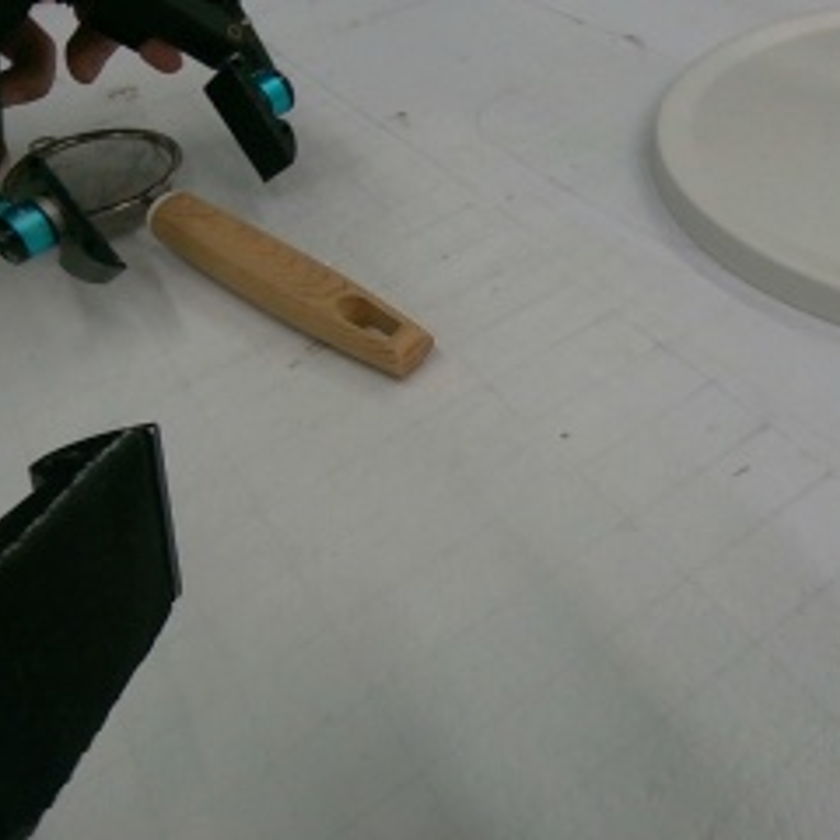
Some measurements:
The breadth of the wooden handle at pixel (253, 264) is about 0.8 in.
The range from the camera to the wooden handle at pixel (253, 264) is 9.4 in.
